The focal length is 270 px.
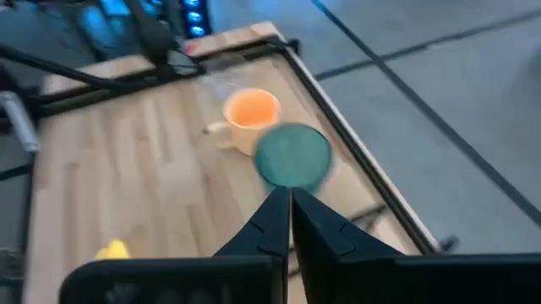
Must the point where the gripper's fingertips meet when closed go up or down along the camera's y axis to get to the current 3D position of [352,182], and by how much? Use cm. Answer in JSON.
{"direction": "down", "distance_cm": 4.8}

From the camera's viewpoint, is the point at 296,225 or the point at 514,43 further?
the point at 514,43

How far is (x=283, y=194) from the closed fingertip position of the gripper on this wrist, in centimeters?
1.3

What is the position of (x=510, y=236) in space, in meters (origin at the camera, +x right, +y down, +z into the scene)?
(1.218, 0.428, 1.372)

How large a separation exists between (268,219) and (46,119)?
0.923 metres

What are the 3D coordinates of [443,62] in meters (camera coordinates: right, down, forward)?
(1.379, -0.708, 2.156)

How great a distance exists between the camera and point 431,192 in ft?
4.985

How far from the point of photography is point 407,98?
1.938 meters

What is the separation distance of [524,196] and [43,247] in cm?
208.3

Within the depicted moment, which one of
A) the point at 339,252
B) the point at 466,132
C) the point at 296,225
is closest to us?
the point at 339,252

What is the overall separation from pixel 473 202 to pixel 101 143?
175.1 cm

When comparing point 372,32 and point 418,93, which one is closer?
point 418,93

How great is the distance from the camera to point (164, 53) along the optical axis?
750 millimetres

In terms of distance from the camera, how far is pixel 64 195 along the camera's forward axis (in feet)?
2.024

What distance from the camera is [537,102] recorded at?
187.9 centimetres

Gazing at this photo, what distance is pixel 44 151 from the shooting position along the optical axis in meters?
0.691

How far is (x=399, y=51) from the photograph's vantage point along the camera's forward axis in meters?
2.252

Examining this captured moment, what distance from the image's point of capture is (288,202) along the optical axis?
0.297 feet

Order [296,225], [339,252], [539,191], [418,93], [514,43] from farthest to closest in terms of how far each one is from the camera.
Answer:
[514,43] → [418,93] → [539,191] → [296,225] → [339,252]

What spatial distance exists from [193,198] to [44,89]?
609 millimetres

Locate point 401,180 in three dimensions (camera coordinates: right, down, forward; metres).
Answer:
(0.754, 0.162, 1.564)

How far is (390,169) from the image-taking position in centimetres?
160.9

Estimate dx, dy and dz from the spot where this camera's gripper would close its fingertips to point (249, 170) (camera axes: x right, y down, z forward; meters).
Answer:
(-0.043, 0.013, 0.372)

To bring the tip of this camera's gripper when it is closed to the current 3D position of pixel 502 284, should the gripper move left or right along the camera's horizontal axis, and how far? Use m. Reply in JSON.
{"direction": "right", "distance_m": 0.021}

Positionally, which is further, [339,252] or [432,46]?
[432,46]

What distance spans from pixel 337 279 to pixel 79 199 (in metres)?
0.707

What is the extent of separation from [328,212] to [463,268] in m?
0.047
